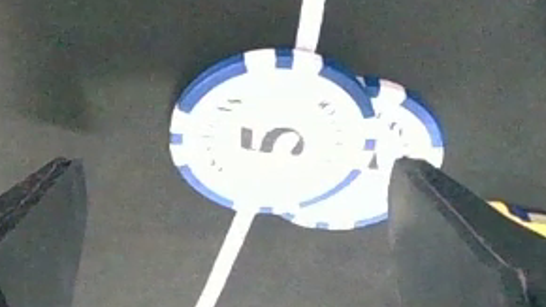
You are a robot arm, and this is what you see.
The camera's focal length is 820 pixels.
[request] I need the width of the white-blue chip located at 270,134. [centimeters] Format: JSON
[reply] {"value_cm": 3.9}
